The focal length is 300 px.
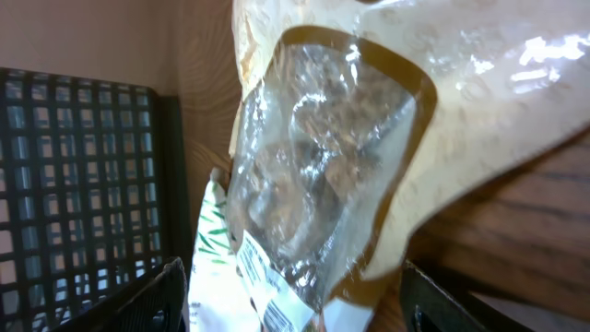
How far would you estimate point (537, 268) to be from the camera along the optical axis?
0.215ft

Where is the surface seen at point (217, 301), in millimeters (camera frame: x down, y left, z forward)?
(91, 50, 199)

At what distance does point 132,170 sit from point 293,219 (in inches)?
15.26

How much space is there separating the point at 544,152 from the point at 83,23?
0.90m

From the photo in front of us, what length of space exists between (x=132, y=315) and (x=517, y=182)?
0.09m

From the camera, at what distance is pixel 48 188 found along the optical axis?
36.7 cm

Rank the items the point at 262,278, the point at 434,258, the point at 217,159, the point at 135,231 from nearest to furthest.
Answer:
the point at 434,258 < the point at 262,278 < the point at 217,159 < the point at 135,231

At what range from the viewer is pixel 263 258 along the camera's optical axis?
12.5 cm

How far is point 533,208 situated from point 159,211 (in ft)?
1.50

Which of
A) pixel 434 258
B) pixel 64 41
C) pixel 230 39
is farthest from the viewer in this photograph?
pixel 64 41

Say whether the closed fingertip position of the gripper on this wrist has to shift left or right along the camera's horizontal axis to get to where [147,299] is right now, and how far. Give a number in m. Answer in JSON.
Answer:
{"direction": "left", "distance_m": 0.035}

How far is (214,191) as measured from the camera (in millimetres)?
183

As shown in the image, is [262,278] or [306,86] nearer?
[306,86]

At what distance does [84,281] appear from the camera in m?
0.39

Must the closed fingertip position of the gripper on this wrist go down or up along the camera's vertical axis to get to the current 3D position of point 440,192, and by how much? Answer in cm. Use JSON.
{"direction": "up", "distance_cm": 2.9}

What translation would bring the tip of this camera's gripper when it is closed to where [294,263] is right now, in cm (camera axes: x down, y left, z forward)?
(0.1, -0.1, 1.4)

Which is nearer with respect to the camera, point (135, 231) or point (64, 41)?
point (135, 231)

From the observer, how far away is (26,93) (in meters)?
0.37

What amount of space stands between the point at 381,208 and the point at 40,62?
2.804 feet

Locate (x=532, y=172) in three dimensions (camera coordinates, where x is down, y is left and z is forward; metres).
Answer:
(0.002, -0.053, 0.065)

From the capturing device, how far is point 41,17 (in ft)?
2.15

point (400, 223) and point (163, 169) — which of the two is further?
point (163, 169)

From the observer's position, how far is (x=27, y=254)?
0.36 metres

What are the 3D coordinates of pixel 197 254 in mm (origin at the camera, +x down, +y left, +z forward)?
(60, 63, 200)

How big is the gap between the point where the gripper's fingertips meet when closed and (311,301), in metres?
0.02

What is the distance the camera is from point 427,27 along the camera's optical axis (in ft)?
0.20
